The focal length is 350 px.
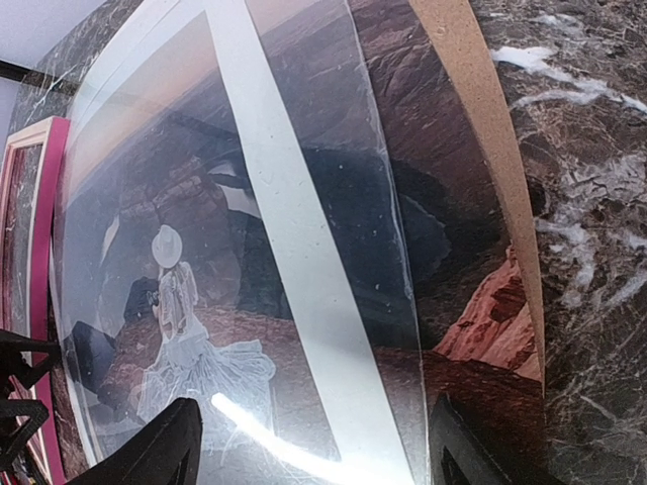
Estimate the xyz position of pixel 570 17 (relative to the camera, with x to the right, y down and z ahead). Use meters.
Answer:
(0.090, -0.079, 0.080)

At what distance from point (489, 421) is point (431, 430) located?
19mm

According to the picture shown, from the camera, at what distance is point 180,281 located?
0.517 ft

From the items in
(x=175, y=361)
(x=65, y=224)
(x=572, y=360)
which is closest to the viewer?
(x=572, y=360)

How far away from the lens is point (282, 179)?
0.131 meters

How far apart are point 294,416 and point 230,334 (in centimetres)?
4.3

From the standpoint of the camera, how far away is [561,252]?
84 millimetres

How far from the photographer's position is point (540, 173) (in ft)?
0.289

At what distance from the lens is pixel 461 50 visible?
0.098m

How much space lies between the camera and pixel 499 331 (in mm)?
90

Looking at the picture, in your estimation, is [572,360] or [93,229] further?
[93,229]

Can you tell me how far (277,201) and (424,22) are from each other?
0.291 ft

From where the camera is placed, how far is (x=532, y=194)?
0.089 m

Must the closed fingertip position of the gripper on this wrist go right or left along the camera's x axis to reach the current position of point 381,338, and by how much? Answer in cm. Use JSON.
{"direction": "right", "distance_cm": 2.1}

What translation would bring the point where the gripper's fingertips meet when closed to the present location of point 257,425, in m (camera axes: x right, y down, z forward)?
(-0.025, 0.026, 0.039)

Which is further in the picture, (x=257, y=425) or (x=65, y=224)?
(x=65, y=224)

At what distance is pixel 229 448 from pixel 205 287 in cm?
7.7

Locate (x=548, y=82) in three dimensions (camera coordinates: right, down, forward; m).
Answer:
(0.076, -0.052, 0.086)

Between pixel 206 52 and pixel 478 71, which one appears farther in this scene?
pixel 206 52

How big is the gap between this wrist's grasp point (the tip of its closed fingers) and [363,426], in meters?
0.026

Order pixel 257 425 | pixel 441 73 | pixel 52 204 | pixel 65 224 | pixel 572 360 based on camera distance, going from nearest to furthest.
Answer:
pixel 572 360, pixel 441 73, pixel 257 425, pixel 65 224, pixel 52 204

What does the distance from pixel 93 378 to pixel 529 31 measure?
32.5 centimetres

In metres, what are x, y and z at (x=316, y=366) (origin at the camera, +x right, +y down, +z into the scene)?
(0.001, 0.044, 0.120)

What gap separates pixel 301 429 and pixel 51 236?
307mm

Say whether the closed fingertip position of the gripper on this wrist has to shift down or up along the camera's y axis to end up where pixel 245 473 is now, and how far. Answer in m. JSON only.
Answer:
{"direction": "down", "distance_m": 0.055}

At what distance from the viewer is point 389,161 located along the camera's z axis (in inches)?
4.36

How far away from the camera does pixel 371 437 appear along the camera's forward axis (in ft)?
0.351
